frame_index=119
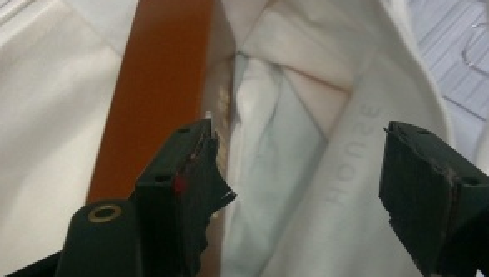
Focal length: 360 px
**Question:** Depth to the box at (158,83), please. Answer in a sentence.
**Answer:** Seen from the camera, the box at (158,83) lies at a depth of 0.183 m.

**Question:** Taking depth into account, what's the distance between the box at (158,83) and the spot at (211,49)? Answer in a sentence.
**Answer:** distance from the box at (158,83) to the spot at (211,49) is roughly 0.035 m

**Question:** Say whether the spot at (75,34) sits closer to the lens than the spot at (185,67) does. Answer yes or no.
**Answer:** No

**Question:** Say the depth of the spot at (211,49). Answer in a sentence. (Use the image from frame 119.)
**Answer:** From the lens, the spot at (211,49) is about 0.195 m away.

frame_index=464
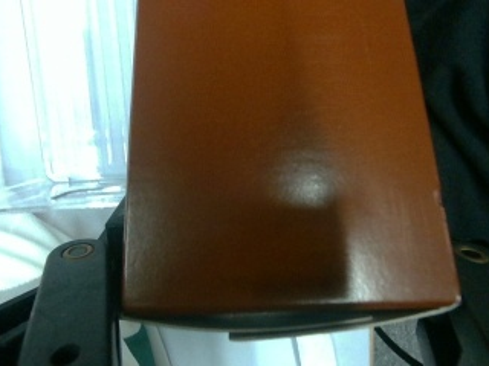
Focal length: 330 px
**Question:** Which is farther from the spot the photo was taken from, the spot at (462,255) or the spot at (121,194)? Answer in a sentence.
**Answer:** Of the spot at (462,255) and the spot at (121,194), the more remote from the camera is the spot at (121,194).

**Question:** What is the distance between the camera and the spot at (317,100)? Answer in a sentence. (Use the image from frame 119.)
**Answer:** Looking through the camera, the spot at (317,100) is about 0.224 m away.

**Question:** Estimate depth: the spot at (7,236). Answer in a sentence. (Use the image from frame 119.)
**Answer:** The spot at (7,236) is at a depth of 0.214 m.

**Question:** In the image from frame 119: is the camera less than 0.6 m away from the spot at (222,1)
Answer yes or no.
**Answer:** Yes

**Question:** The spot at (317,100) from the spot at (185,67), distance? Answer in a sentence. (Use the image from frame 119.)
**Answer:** The 3D distance between the spot at (317,100) and the spot at (185,67) comes to 0.086 m.

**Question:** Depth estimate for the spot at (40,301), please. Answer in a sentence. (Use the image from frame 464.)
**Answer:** The spot at (40,301) is at a depth of 0.061 m.

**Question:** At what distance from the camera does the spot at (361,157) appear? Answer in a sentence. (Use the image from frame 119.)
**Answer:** Relative to the camera, the spot at (361,157) sits at a depth of 0.164 m.

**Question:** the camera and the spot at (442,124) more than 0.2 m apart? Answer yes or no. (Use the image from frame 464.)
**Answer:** Yes

